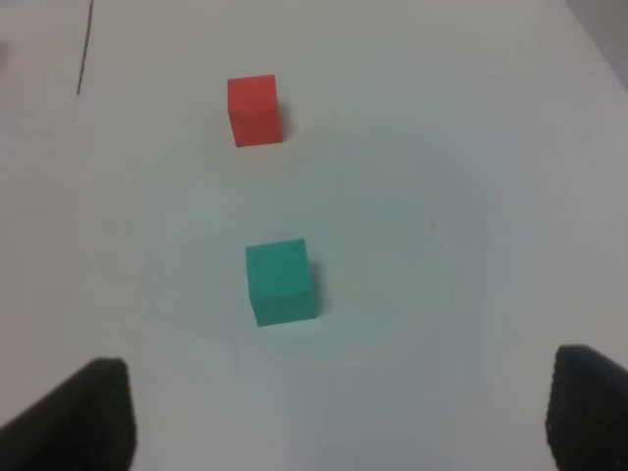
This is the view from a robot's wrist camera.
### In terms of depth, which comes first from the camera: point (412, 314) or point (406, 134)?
Point (412, 314)

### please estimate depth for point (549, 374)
0.381 metres

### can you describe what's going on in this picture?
two plain blocks, one red and one teal green, sit apart on a pale, smooth surface. dark, blurry shapes that look like gripper fingers show in the bottom corners, and a thin dark line runs down from the top left edge.

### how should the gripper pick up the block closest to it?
line the jaws up with two opposite sides of the block and close them gently before lifting.

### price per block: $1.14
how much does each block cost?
each block costs $1.14.

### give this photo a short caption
two coloured blocks on a pale surface

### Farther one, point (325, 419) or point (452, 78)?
Point (452, 78)

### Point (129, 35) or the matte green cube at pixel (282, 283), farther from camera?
Point (129, 35)

